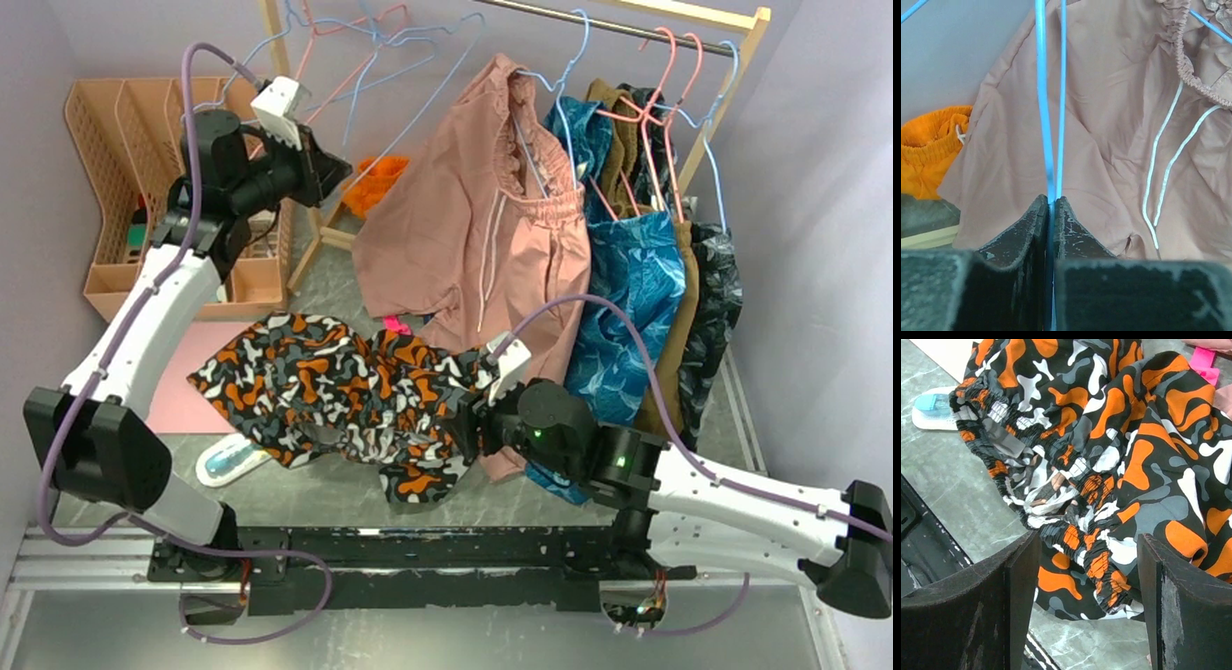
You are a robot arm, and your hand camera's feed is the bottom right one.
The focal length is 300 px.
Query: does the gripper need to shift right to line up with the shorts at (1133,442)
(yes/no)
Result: yes
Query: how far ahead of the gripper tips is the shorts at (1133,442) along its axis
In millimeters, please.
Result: 116 mm
